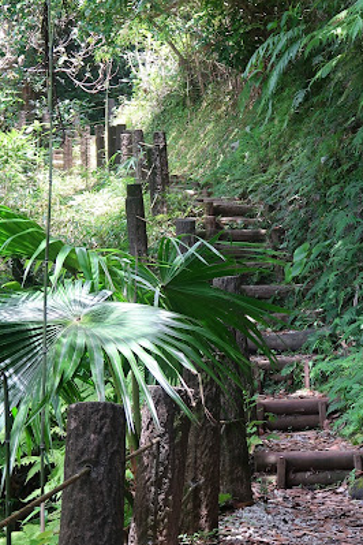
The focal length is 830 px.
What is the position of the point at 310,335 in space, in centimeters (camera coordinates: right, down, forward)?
(119, 58, 763)

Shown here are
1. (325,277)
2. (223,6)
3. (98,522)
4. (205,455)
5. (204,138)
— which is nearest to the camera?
(98,522)

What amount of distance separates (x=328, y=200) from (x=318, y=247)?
0.68m

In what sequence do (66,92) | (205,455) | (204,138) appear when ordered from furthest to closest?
1. (66,92)
2. (204,138)
3. (205,455)

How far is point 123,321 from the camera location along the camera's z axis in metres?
2.67

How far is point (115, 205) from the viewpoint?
11.8 m

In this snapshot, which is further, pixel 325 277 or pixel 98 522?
pixel 325 277

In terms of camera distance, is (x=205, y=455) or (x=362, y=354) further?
(x=362, y=354)

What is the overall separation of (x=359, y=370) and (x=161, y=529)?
3.15m

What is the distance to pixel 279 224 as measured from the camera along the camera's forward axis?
379 inches

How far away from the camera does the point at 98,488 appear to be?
93.1 inches

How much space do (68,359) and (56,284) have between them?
62 cm

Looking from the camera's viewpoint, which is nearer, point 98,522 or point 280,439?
point 98,522

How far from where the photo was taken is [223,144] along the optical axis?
44.5 ft

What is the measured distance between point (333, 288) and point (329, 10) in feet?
11.5

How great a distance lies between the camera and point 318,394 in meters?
7.04

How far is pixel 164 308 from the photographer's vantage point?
331cm

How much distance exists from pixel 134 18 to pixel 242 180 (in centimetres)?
300

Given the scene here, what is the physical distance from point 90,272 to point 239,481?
2490mm

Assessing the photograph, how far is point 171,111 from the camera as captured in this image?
676 inches

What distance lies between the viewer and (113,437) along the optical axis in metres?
2.36

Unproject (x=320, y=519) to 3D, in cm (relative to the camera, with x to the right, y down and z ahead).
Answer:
(83, 147, 498)

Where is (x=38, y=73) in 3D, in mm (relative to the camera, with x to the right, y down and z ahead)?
(-2729, -3811, 15709)
